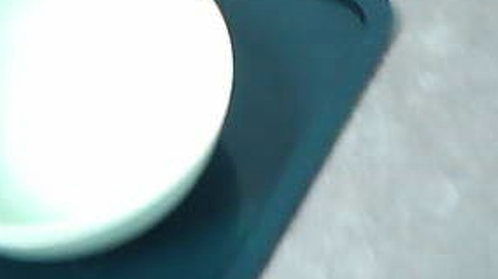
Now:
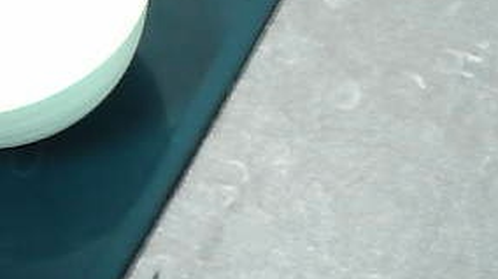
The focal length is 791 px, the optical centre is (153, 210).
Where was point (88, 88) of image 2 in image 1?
[159, 205]
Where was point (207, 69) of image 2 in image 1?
[287, 160]
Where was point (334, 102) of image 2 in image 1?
[426, 205]
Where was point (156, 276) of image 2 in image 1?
out of view
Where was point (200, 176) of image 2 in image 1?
out of view
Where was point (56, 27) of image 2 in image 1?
[125, 108]
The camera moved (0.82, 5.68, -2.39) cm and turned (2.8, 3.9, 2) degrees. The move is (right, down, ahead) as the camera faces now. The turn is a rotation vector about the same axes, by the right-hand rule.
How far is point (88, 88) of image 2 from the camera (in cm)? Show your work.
Match in image 1: (159, 205)
Lens distortion: small
Corrected for the turn = (159, 205) rotated by (-2.8, -3.9, -2) degrees = (106, 244)
Parallax in y = 244 - 88 = 156 px
Pixels from centre = 244 - 210 = 34 px
Depth = (focal length * move down - pixels from centre * move ahead) / parallax = (791 * 5.68 - 34 * (-2.39)) / 156 = (4492.88 - (-81.26)) / 156 = 4574.14 / 156 = 29.3 cm
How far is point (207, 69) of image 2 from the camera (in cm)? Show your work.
Match in image 1: (287, 160)
Lens distortion: small
Corrected for the turn = (287, 160) rotated by (-2.8, -3.9, -2) degrees = (231, 195)
Parallax in y = 195 - 69 = 126 px
Pixels from centre = 195 - 210 = -15 px
Depth = (focal length * move down - pixels from centre * move ahead) / parallax = (791 * 5.68 - (-15) * (-2.39)) / 126 = (4492.88 - 35.85) / 126 = 4457.03 / 126 = 35.4 cm
